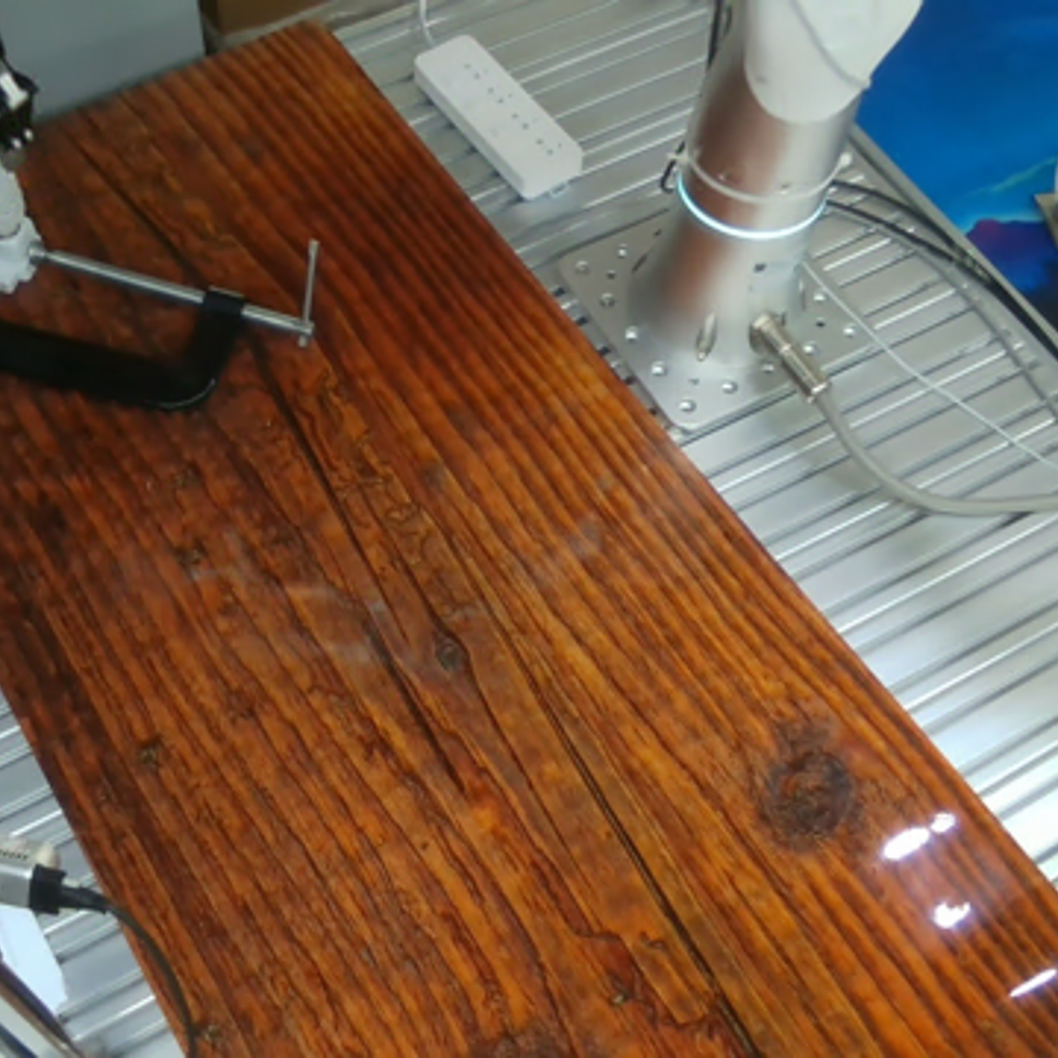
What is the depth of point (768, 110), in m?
0.99
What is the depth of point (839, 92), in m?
0.98
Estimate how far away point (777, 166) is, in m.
1.04
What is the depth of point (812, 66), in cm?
94.8
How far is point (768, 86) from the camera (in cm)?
97.3
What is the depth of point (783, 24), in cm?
91.6
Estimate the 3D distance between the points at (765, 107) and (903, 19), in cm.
11.1
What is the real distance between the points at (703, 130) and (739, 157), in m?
0.04
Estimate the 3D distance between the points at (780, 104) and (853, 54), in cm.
6.3
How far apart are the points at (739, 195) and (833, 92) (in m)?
0.12
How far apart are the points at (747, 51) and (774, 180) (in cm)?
12.0
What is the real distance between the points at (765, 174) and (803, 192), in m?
0.04
